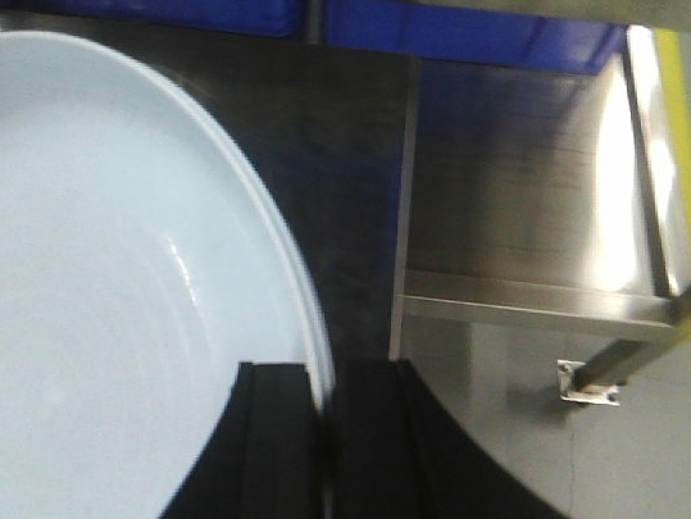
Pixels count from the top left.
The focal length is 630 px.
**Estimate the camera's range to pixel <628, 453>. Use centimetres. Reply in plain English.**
The distance between the lens and pixel <628, 453> is 113.6 centimetres.

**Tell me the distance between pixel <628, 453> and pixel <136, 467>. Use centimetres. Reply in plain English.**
A string stretched from pixel <628, 453> to pixel <136, 467> would measure 113.6 centimetres.

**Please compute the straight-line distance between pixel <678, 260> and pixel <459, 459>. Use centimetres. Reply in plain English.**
The estimated distance from pixel <459, 459> to pixel <678, 260> is 86.7 centimetres.

